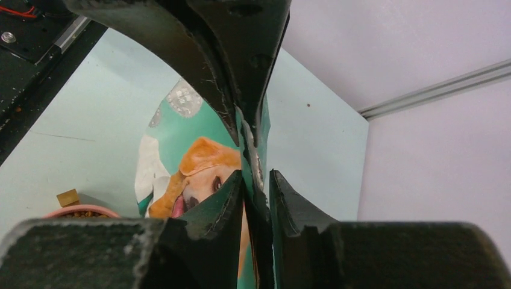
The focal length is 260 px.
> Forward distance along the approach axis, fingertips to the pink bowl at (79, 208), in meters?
Roughly 0.059 meters.
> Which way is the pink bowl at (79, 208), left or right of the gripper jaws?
Left.
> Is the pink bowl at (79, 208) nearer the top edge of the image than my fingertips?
No.
